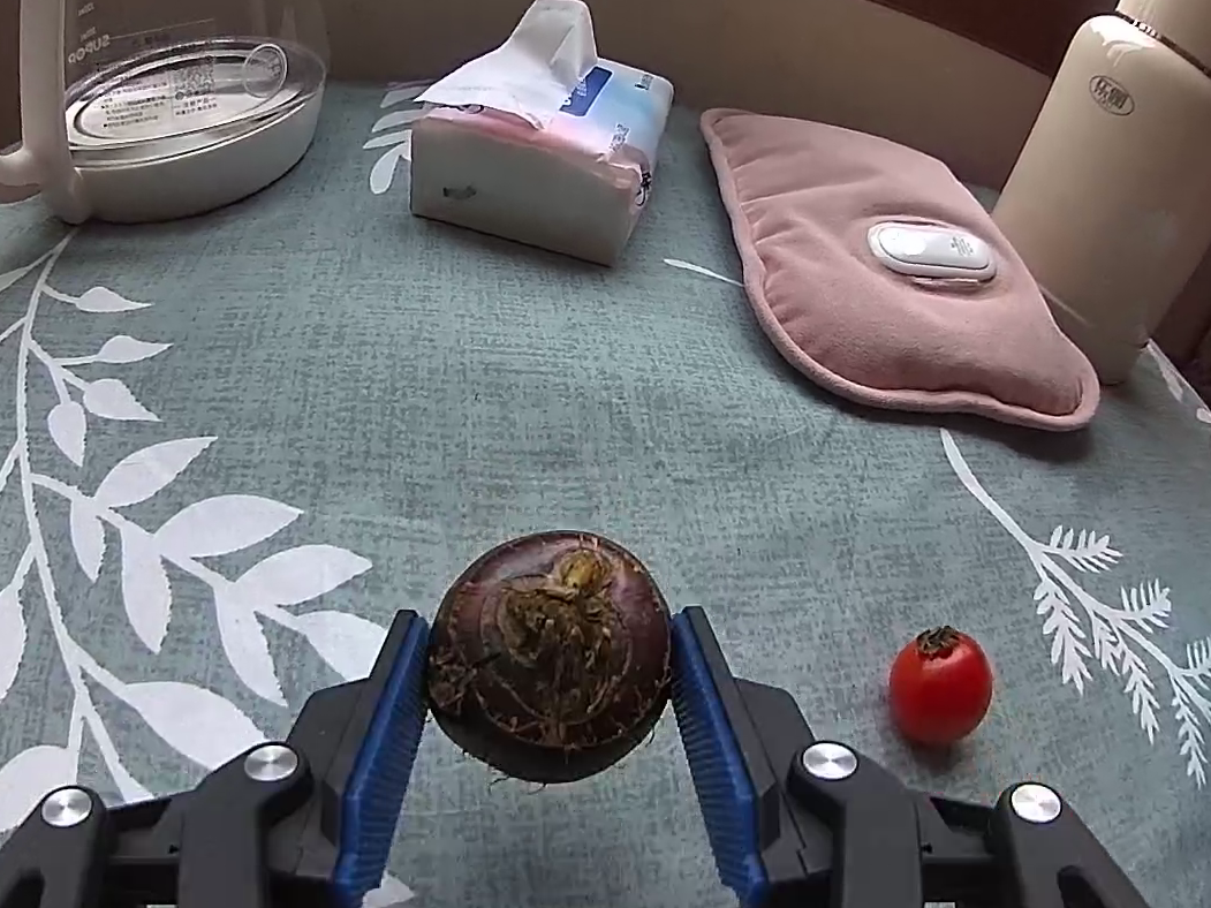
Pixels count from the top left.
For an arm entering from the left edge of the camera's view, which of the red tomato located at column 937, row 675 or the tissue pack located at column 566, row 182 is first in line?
the tissue pack

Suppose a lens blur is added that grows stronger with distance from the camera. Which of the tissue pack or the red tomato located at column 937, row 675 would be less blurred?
the red tomato

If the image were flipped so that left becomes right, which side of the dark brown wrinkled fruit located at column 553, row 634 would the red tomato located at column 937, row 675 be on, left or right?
left

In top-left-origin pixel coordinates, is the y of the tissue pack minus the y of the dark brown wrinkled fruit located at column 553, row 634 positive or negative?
negative

